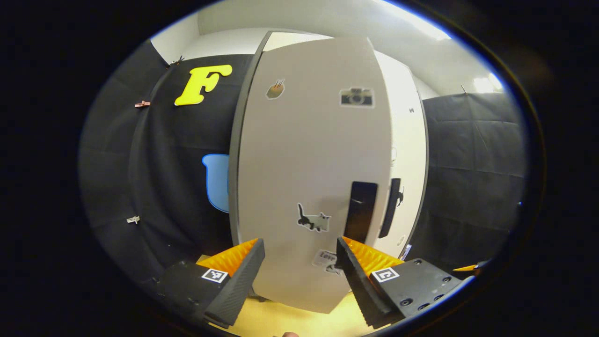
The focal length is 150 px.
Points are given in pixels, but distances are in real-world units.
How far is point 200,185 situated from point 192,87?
60.6cm

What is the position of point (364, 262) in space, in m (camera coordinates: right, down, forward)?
(0.050, 0.081, 0.086)

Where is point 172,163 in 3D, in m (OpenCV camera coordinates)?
(-0.594, -0.038, 0.515)

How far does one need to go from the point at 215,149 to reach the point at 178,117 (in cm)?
30.2

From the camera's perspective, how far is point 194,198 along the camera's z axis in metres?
0.56

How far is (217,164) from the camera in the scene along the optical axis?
0.60 metres

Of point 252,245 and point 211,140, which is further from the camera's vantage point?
point 211,140

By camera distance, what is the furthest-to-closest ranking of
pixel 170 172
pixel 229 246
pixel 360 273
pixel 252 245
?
1. pixel 229 246
2. pixel 170 172
3. pixel 252 245
4. pixel 360 273

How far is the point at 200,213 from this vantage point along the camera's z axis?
56.2 centimetres

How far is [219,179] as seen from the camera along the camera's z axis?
59.9cm

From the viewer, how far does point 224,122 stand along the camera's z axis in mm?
601

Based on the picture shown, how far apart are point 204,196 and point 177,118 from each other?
468mm

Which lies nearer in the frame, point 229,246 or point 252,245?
point 252,245

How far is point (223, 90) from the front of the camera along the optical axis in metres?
0.59

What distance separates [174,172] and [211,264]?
2.234 ft

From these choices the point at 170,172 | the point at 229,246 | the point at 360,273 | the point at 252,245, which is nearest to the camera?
the point at 360,273

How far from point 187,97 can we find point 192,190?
21.44 inches

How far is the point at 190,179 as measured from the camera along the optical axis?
1.807 feet

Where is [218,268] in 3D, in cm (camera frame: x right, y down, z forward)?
(-5.9, 8.2, 7.4)

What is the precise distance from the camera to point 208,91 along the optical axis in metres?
0.56

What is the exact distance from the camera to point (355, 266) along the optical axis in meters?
0.08

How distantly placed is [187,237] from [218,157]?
1.627 ft
